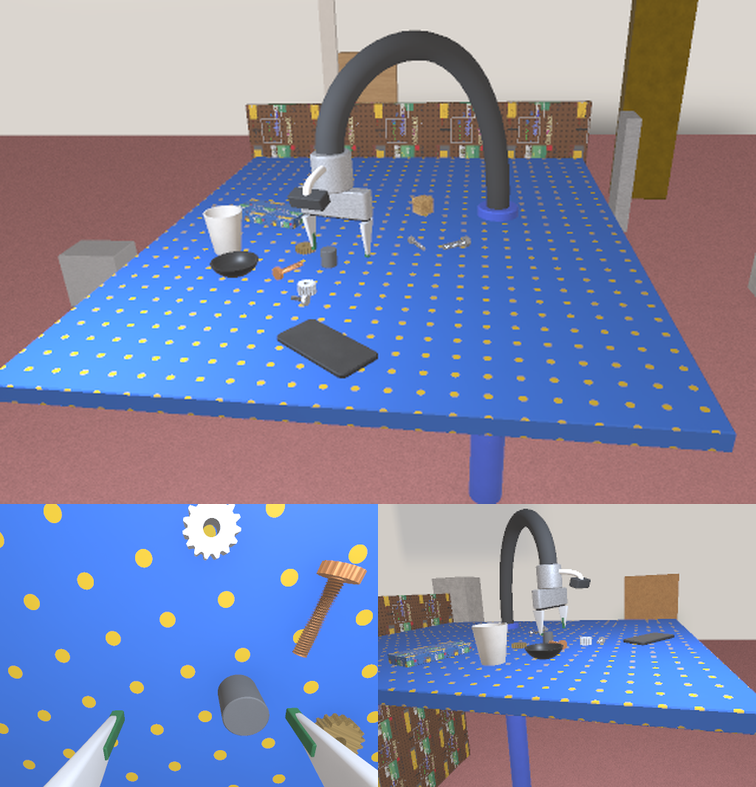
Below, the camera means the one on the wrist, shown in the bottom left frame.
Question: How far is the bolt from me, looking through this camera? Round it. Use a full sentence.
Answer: The bolt sits 5 inches from the camera.

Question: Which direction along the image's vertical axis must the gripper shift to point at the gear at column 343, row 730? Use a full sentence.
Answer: In image space, the end effector points at the gear at column 343, row 730 after moving down.

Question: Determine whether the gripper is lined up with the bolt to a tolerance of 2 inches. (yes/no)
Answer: no

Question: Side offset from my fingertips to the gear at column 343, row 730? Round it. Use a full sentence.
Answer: In the left-right direction, the gear at column 343, row 730 is displaced from the claw by 4 inches to the right.

